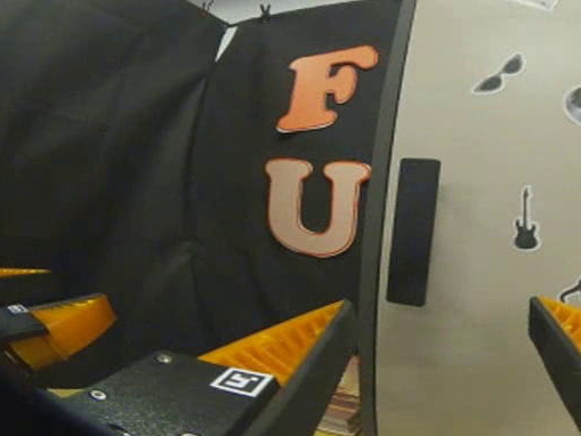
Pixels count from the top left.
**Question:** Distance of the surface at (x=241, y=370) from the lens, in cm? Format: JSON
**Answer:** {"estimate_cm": 9.2}

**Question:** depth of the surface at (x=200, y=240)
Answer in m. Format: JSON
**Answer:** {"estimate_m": 1.129}

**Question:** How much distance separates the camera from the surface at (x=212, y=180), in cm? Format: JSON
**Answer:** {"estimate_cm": 112.1}

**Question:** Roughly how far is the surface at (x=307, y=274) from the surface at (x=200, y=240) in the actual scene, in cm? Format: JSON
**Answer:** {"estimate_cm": 39.1}

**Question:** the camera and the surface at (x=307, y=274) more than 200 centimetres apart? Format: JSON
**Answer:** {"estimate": false}

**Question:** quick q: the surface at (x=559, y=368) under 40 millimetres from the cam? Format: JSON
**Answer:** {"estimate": false}

